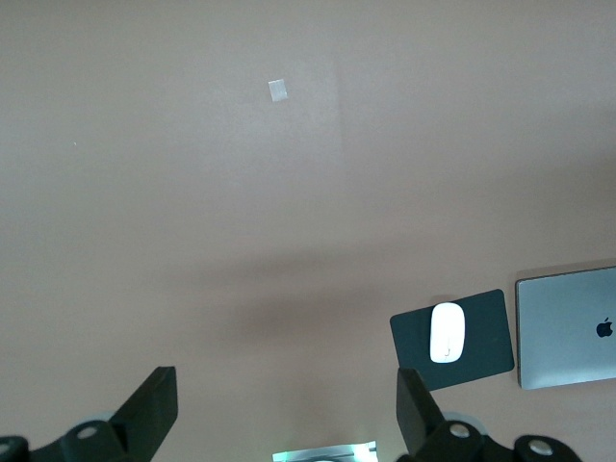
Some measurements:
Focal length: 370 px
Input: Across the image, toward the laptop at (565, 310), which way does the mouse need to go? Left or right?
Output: Right
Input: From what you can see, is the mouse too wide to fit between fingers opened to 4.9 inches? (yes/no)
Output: No
